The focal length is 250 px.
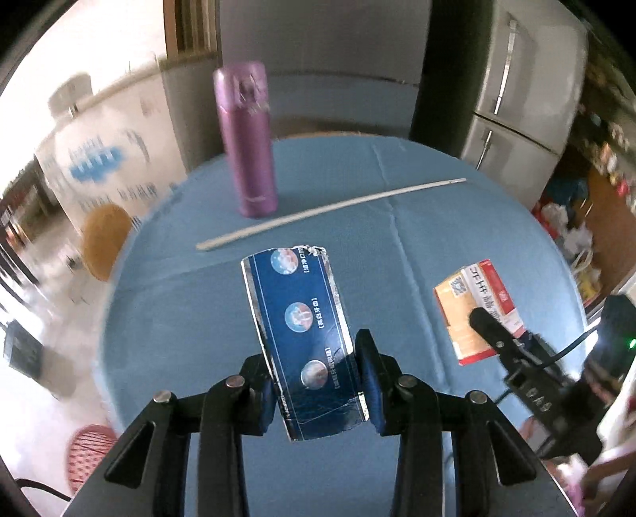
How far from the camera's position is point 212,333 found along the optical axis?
9.62 inches

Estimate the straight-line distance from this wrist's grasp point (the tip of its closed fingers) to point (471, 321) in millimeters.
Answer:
131

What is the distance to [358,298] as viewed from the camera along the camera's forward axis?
0.913 feet

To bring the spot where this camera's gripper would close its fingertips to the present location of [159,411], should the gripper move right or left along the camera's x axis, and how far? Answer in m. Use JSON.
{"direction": "left", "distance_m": 0.052}

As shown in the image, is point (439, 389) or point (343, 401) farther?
point (439, 389)

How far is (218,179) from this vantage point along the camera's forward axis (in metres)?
0.43

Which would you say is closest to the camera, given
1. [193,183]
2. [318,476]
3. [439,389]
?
[318,476]

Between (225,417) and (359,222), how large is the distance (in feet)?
1.09

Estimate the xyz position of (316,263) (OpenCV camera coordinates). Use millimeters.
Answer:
(-1, -5, 116)

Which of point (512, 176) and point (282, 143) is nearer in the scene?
point (282, 143)

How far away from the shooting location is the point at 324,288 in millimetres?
112

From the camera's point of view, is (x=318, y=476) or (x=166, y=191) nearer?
(x=318, y=476)

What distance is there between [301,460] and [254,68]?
1.307ft

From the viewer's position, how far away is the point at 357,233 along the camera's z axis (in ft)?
1.12

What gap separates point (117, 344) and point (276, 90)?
0.70 meters

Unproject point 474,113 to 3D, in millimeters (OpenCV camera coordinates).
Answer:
(542, -550, 580)

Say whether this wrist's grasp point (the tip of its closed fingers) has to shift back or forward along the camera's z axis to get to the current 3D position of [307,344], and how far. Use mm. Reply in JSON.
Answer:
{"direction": "back", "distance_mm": 31}

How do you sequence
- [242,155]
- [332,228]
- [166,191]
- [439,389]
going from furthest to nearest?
[166,191], [332,228], [242,155], [439,389]

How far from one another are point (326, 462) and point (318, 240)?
0.27 m

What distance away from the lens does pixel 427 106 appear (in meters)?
0.98

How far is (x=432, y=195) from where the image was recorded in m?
0.42

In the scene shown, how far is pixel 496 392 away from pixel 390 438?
0.465 ft

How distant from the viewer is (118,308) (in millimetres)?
247

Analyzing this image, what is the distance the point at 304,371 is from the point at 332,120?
725 mm

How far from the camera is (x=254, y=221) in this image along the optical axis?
13.85 inches

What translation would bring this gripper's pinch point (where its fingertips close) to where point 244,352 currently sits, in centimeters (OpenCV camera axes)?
(-7.5, 4.7, 10.3)

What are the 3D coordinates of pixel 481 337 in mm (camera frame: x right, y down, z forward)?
(141, 56, 171)
